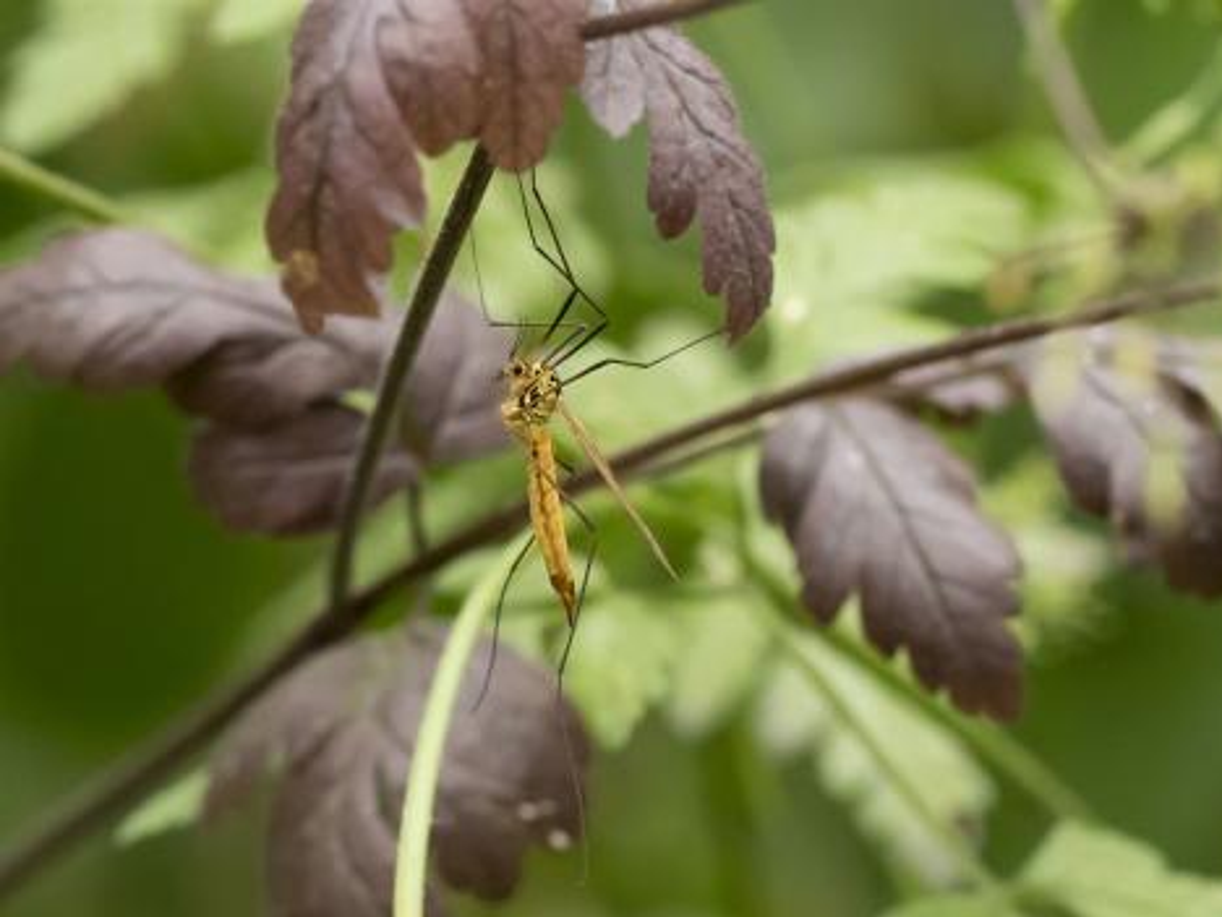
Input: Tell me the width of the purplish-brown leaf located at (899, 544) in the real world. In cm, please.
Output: 1.5 cm or so.
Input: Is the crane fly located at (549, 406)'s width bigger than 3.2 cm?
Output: No
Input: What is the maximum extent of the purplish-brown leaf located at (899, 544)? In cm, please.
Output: Best guess, 2.7 cm.
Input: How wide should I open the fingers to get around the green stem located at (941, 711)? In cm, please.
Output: It measures about 0.2 cm.
